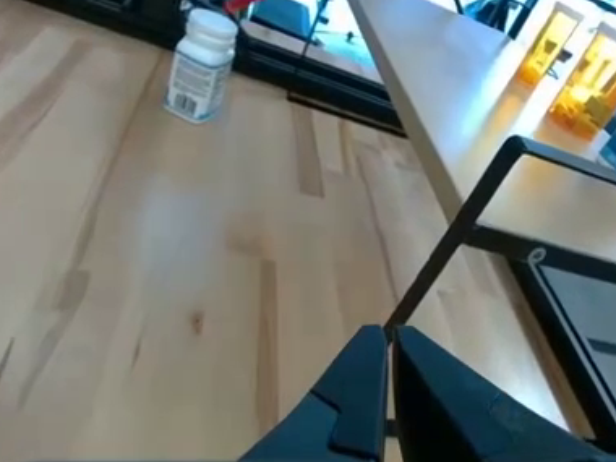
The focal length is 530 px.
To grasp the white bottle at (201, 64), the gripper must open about 0.043m.
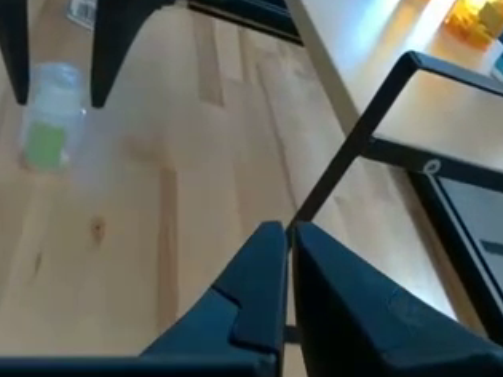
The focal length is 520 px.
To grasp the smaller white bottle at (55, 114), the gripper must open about 0.032m.
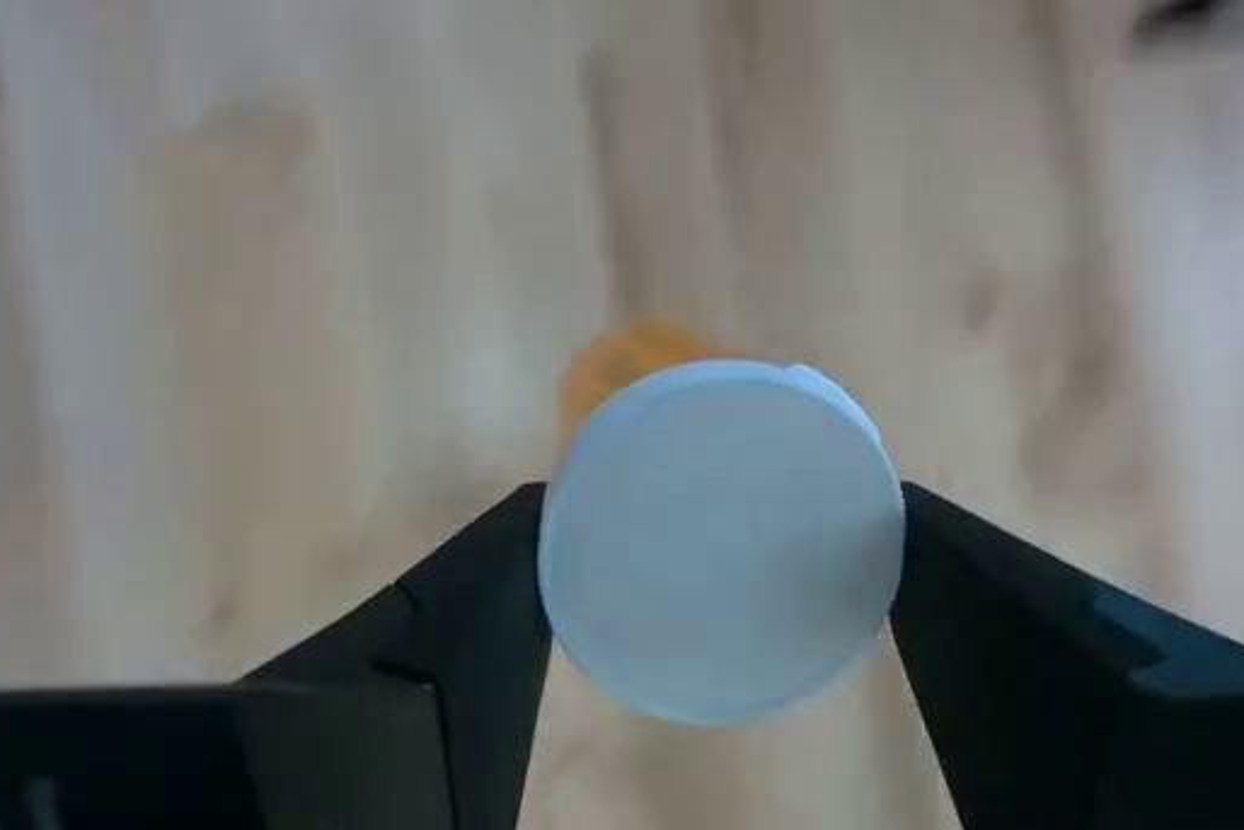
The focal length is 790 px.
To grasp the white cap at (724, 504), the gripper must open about 0.043m.
